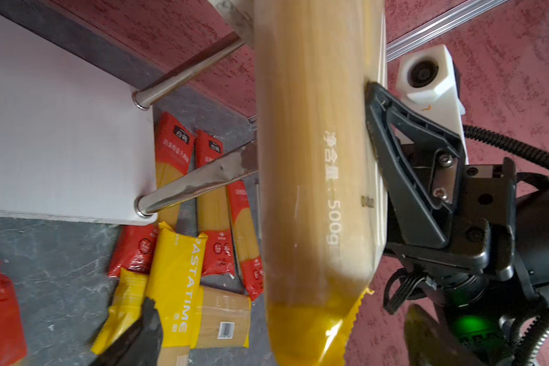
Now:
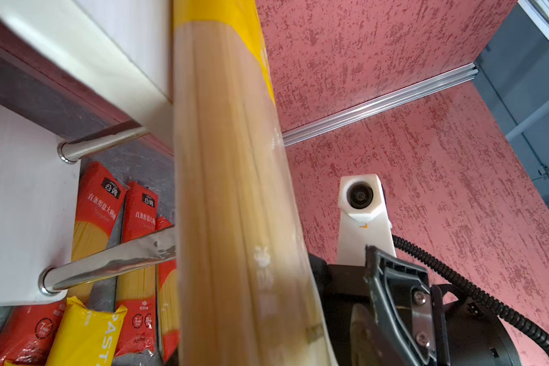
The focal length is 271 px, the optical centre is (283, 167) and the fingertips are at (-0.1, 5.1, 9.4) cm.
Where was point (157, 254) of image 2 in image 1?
[224, 177]
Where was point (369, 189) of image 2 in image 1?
[434, 66]
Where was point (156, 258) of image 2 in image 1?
[224, 180]
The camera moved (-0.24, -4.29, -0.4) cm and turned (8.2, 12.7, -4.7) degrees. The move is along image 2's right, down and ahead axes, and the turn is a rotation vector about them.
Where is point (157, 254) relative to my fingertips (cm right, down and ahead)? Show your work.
Same point in image 1: (224, 177)
Lens distortion: small, but non-square pixels can throw off triangulation
Depth by eye: about 29.2 cm
Right of the camera: about -13.6 cm
Down from the camera: about 8.8 cm
From the fingertips = (right, down, depth) - fingertips = (-13.6, 8.8, 29.2) - (-0.1, 5.1, 9.4) = (-13.5, 3.7, 19.8) cm
Is that point where the fingertips would close? no
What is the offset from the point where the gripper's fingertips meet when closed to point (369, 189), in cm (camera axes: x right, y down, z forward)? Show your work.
Same point in image 1: (434, 66)
Lens distortion: small, but non-square pixels can throw off triangulation
Depth by eye: about 22.4 cm
Right of the camera = (x - centre x) * depth / focal length = (369 - 283) * 22.4 / 271 = 7.1 cm
Down from the camera = (y - centre y) * depth / focal length = (189 - 167) * 22.4 / 271 = 1.8 cm
From the fingertips = (right, down, depth) - fingertips = (7.1, 1.8, 22.4) - (-0.1, 5.1, 9.4) = (7.2, -3.3, 13.0) cm
Is that point where the fingertips would close? no
